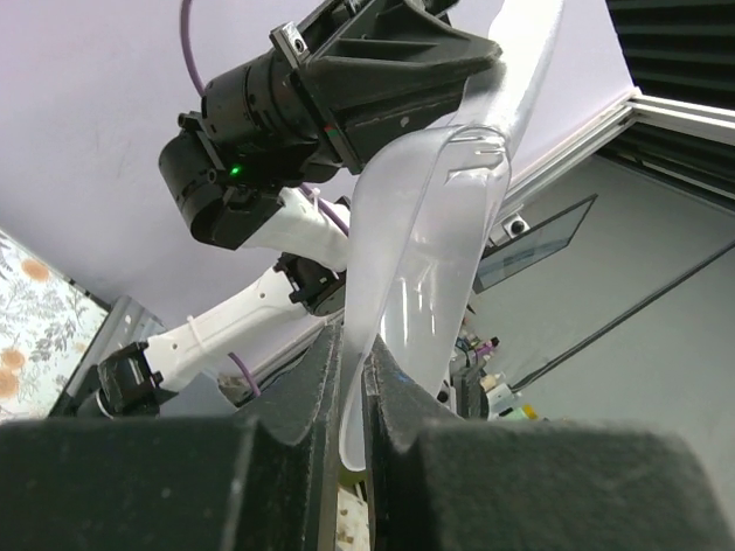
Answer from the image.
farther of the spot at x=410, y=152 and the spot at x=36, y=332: The spot at x=36, y=332.
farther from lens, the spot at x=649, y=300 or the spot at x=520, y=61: The spot at x=649, y=300.
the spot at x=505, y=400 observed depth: 2753 mm.
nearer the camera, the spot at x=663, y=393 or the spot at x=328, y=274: The spot at x=328, y=274.
